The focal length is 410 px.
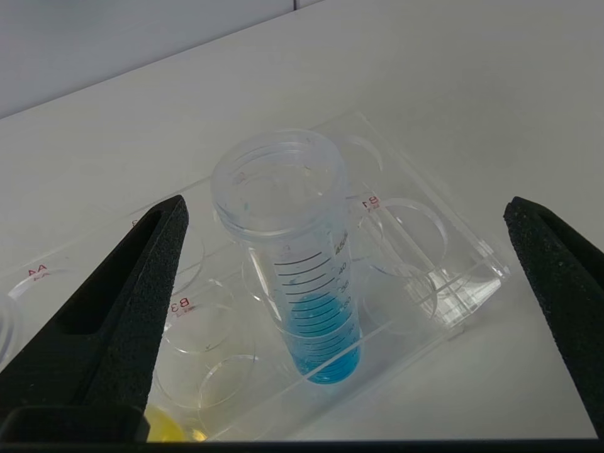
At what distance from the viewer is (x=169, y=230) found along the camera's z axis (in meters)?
0.109

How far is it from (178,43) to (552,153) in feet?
0.854

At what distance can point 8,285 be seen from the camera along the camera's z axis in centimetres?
21.3

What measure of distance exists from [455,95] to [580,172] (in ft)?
0.304

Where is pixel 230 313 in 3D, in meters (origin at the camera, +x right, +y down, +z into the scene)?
(-0.035, 0.043, 0.202)

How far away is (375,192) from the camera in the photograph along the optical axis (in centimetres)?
23.5

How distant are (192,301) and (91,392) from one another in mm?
141

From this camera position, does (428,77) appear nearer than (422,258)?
No

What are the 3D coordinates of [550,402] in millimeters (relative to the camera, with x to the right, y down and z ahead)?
(112, 79, 178)

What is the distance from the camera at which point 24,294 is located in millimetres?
210

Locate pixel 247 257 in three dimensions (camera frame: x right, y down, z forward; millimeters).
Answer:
(-29, 16, 217)

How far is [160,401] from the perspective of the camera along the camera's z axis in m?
0.183

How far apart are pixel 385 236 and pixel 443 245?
0.102 ft

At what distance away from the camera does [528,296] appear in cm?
20.3

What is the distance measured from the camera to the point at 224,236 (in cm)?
22.4

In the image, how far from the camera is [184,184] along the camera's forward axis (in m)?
0.241

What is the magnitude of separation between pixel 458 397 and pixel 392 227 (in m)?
0.091

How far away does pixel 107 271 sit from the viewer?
8.9 cm

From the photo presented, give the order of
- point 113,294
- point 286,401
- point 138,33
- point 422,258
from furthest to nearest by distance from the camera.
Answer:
point 138,33
point 422,258
point 286,401
point 113,294

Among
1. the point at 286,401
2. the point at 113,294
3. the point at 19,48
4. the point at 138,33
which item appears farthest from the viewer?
the point at 138,33

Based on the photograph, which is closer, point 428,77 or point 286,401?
point 286,401

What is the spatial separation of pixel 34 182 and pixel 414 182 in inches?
8.86
